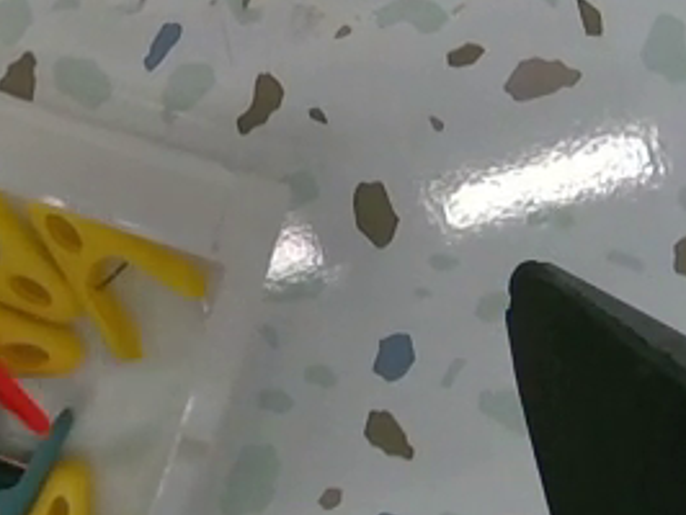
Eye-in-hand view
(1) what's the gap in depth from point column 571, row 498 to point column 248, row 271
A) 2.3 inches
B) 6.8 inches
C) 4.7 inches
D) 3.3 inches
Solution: B
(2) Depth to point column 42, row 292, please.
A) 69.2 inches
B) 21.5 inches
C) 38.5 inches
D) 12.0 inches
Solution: D
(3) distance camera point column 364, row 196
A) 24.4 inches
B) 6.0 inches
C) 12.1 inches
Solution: C
